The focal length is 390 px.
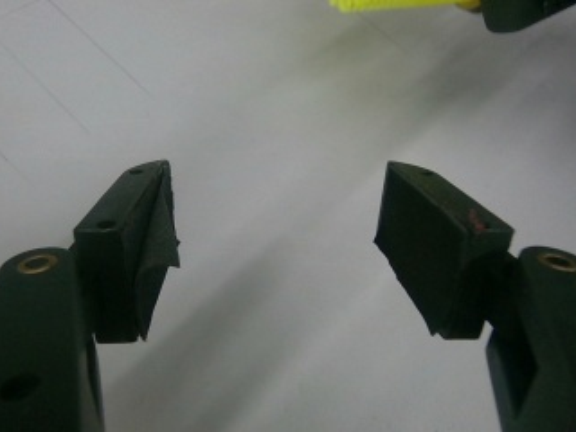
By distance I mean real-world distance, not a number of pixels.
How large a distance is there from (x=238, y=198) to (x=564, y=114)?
0.612 feet

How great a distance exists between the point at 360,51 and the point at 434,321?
15.9 cm

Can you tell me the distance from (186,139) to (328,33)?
0.323 feet

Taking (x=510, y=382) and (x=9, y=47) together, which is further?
(x=9, y=47)

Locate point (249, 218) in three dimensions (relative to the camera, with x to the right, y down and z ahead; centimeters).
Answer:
(-1.6, 0.1, 15.7)

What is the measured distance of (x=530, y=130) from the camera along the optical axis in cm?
21.2

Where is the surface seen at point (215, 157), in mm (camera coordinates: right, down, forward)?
(-31, -25, 163)

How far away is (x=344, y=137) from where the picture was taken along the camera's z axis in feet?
0.60

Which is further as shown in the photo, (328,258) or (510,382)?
(328,258)

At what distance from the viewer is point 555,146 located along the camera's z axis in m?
0.21

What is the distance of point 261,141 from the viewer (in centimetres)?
17.2

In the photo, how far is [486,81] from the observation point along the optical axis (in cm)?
21.8

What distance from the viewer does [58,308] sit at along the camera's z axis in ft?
0.20

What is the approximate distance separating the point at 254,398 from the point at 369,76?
6.21 inches

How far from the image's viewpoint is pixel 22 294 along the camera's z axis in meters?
0.06

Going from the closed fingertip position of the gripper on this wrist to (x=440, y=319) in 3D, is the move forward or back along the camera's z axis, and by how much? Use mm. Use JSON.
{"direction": "back", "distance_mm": 21}

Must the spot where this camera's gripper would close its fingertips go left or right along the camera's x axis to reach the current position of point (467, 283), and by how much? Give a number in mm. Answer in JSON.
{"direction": "right", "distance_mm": 40}

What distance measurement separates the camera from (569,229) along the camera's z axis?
19.3 centimetres

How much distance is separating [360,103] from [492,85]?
8.0 centimetres

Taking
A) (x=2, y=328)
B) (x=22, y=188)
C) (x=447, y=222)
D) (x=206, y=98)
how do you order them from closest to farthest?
(x=2, y=328) → (x=447, y=222) → (x=22, y=188) → (x=206, y=98)

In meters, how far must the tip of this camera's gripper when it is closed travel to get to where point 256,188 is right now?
0.06

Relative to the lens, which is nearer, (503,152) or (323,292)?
(323,292)

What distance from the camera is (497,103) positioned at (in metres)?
0.21

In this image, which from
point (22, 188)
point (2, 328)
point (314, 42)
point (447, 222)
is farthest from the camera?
point (314, 42)

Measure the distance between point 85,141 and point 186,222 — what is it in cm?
5.4

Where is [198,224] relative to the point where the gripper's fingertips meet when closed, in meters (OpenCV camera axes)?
(-0.031, 0.008, 0.044)

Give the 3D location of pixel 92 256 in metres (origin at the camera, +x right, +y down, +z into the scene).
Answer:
(-0.038, 0.008, 0.072)
